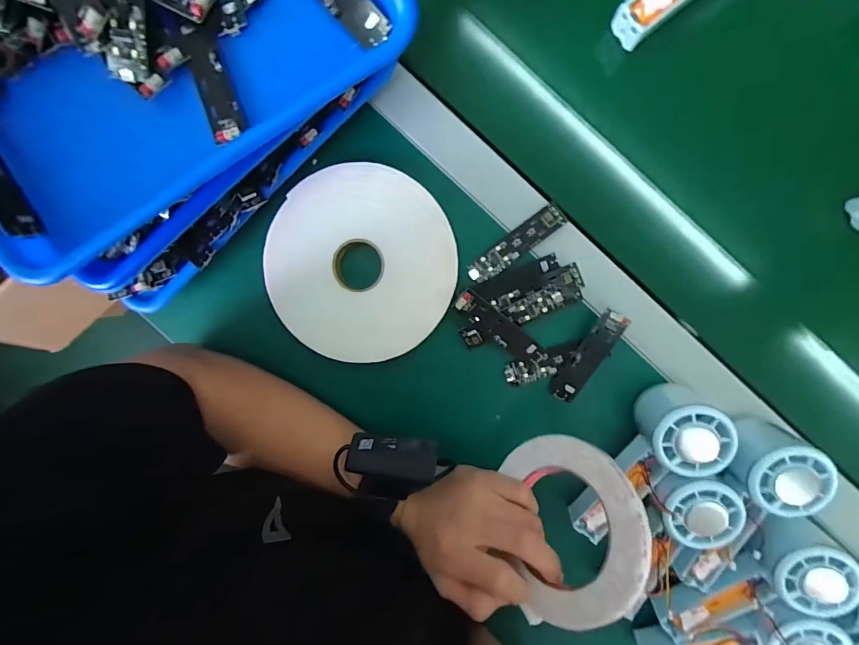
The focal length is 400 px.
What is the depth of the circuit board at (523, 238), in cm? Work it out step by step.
Edge pixels: (470, 279), (560, 210)
Real size ≈ 9.9 cm
Size in pixels = sqrt((560 - 470)^2 + (279 - 210)^2) = 113 px
Distance from the camera = focal length * real size / size in pixels = 400 * 9.9 / 113 = 35.0 cm
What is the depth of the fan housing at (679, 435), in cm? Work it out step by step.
Edge pixels: (638, 430), (736, 430)
Real size ≈ 8.0 cm
Size in pixels = 736 - 638 = 98 px
Distance from the camera = focal length * real size / size in pixels = 400 * 8.0 / 98 = 32.7 cm
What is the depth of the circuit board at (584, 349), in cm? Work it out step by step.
Edge pixels: (619, 315), (554, 396)
Real size ≈ 9.1 cm
Size in pixels = sqrt((619 - 554)^2 + (396 - 315)^2) = 104 px
Distance from the camera = focal length * real size / size in pixels = 400 * 9.1 / 104 = 35.0 cm
